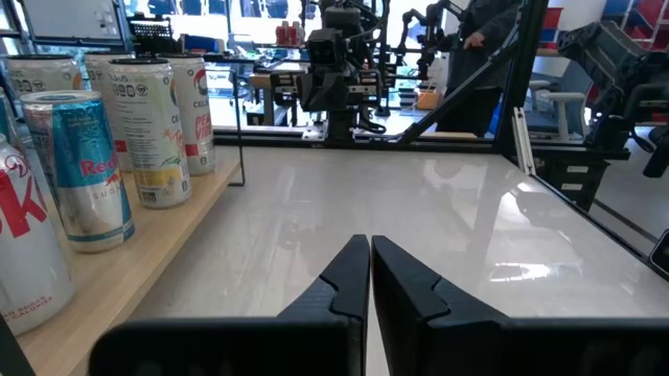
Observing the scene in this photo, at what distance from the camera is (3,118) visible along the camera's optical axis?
0.693 ft

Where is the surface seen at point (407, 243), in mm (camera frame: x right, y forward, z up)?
(89, 434, -67)

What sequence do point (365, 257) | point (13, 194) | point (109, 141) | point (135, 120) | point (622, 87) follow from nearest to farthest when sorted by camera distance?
point (365, 257), point (13, 194), point (109, 141), point (135, 120), point (622, 87)

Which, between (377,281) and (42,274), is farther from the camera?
(42,274)

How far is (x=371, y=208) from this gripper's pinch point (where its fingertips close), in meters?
0.409

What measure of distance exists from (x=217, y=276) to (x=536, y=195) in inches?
21.24

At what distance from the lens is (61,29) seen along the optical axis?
3.306m

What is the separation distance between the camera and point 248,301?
32.9 centimetres

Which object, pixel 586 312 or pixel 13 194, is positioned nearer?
pixel 13 194

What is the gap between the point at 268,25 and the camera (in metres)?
3.513

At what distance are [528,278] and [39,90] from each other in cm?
56.1

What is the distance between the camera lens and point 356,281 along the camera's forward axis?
73mm

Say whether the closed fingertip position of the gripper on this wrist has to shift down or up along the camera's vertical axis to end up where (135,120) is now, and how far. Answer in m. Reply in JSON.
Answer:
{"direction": "up", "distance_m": 0.089}

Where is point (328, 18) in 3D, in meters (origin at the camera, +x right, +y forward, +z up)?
(-0.017, 0.624, 0.321)

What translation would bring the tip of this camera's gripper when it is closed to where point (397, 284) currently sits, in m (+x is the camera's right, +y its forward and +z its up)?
(0.003, -0.037, -0.001)

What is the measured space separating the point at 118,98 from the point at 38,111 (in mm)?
83

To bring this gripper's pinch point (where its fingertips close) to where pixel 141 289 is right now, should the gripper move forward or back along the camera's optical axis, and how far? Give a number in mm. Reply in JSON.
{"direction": "forward", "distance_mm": 162}

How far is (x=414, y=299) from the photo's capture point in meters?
0.065

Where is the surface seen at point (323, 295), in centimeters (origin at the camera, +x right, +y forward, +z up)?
(-0.3, 6.7, -2.1)

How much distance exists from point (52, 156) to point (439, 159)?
0.667 meters

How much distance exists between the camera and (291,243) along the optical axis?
1.381 ft

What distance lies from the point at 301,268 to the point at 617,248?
16.45 inches

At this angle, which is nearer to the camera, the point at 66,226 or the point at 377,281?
the point at 377,281

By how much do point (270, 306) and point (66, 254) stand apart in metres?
0.188

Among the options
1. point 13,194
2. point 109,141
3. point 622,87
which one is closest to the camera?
point 13,194

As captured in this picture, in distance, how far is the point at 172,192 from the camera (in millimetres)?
376

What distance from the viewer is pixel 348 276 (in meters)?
0.076
